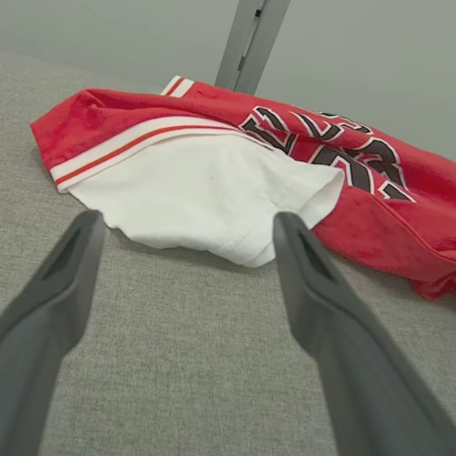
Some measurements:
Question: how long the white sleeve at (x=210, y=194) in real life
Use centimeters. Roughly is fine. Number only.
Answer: 14

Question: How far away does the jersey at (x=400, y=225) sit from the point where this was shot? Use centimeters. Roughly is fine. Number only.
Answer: 24

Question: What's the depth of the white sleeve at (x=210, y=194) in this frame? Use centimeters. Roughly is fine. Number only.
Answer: 24

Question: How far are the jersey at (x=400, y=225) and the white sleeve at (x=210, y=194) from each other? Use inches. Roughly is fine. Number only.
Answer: 4

